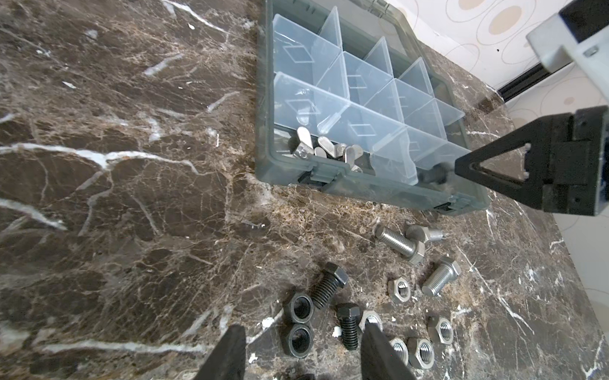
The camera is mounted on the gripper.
Query: What's the distance to the point at x=39, y=111 from the camera position?
Result: I'd say 16.0 centimetres.
Query: how far away is the point at x=458, y=115 from the camera in this shot
Result: The camera is 35.7 centimetres from the point at x=458, y=115.
Query: Of the point at x=350, y=189 and the point at x=230, y=297, which has the smaller depth?
Result: The point at x=230, y=297 is closest.
Query: Compute the depth of the point at x=412, y=112 in camera coordinates.
Result: Maybe 34.3 centimetres.
Query: The point at x=41, y=264 and the point at x=424, y=290: which of them is farther from the lens?
Result: That would be the point at x=424, y=290.
Query: How far apart are the point at x=412, y=112 and the point at x=230, y=297 in real space, point to point?
Result: Around 31.1 centimetres.
